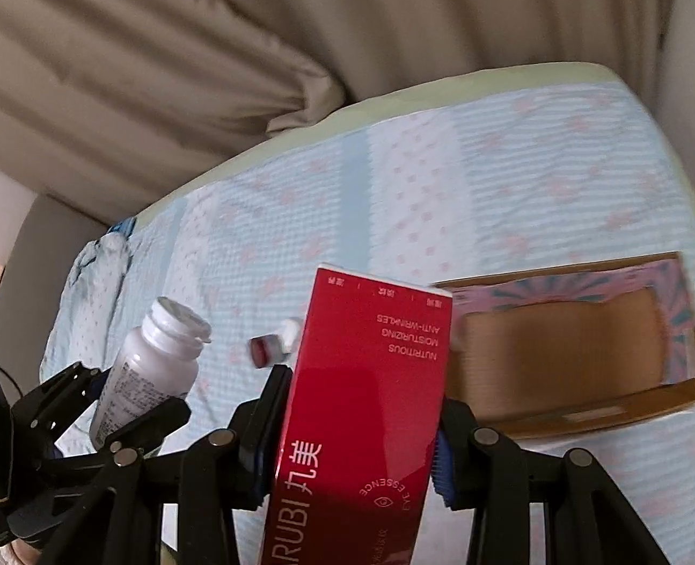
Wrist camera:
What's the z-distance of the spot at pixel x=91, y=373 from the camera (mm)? 168 millimeters
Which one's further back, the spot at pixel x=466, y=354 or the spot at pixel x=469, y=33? the spot at pixel x=469, y=33
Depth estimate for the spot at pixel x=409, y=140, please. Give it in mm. 579 millimeters
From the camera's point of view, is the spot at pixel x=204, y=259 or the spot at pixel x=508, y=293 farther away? the spot at pixel x=204, y=259
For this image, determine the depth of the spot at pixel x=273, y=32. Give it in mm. 551 millimeters
